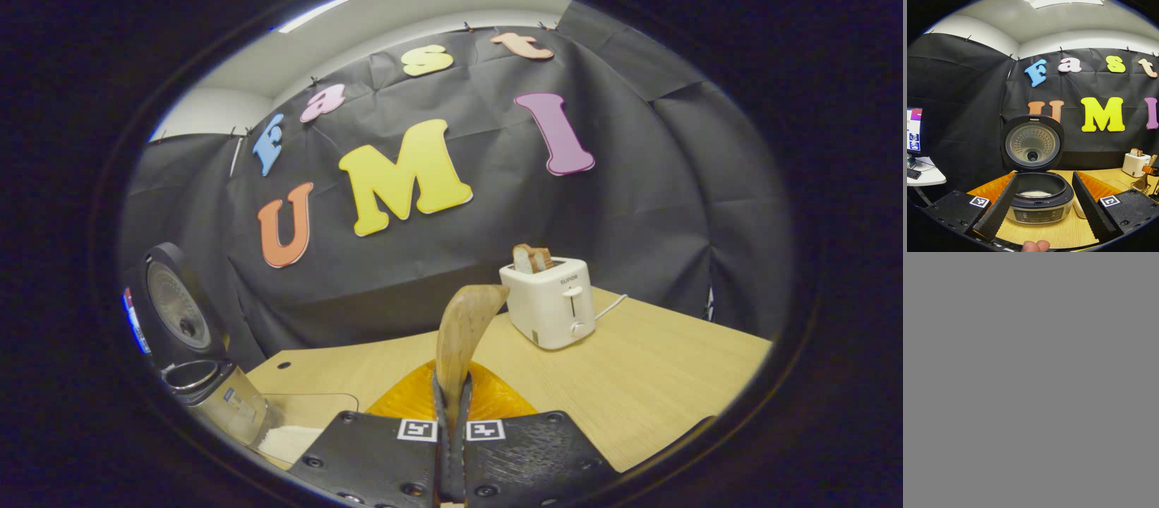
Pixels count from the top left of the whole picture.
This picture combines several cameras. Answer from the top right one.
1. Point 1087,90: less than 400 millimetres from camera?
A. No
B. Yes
A.
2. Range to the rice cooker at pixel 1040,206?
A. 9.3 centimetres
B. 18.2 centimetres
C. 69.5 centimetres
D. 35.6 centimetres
B.
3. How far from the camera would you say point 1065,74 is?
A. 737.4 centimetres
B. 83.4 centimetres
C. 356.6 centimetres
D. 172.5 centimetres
B.
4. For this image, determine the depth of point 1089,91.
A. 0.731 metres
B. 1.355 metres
A.
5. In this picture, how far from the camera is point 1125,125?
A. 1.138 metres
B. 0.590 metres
B.
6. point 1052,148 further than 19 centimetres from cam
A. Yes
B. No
A.
